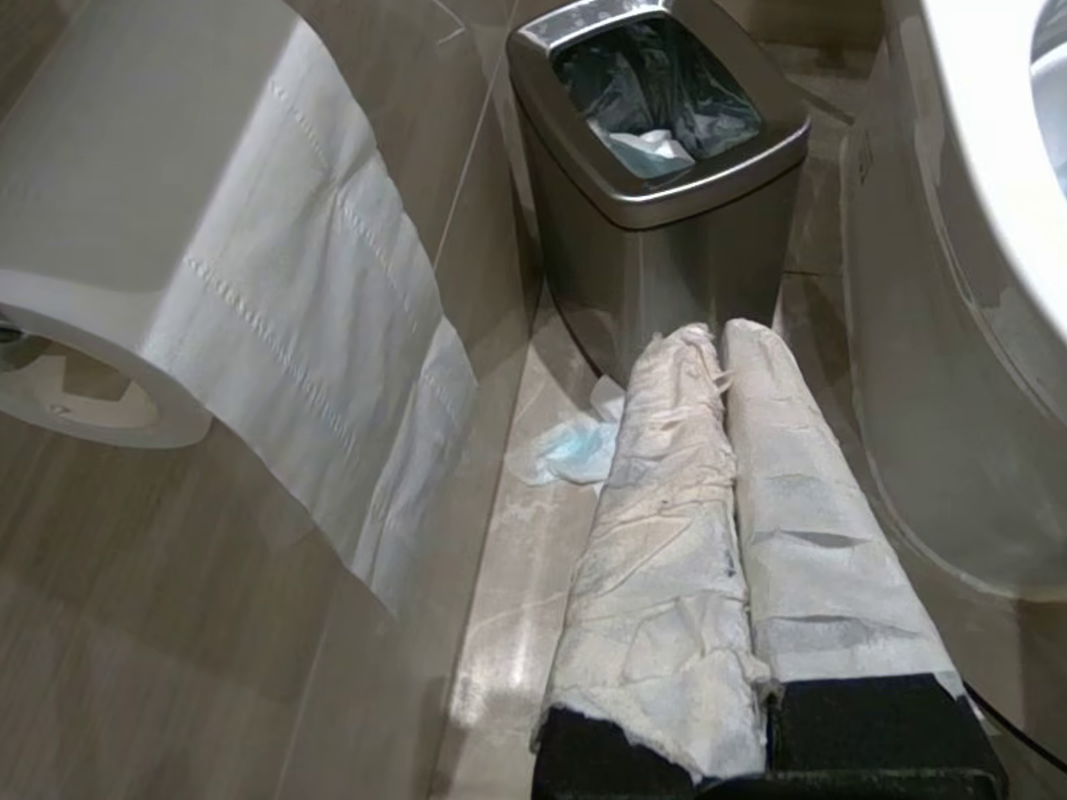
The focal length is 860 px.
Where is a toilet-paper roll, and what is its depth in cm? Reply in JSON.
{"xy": [171, 227], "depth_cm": 18.4}
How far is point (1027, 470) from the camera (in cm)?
53.2
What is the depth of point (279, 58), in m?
0.21
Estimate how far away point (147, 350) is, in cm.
17.3
